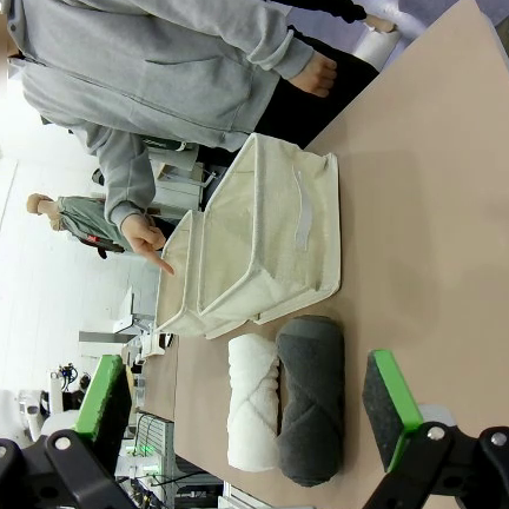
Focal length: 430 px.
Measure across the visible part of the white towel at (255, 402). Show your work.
True size ≈ 7.5 cm
Opposite edges: (230, 402), (278, 403)
Size in the image = √((278 - 230)² + (403 - 402)²) = 48 px
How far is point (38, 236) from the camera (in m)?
5.552
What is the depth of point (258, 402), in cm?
61.9
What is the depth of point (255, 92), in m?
0.753
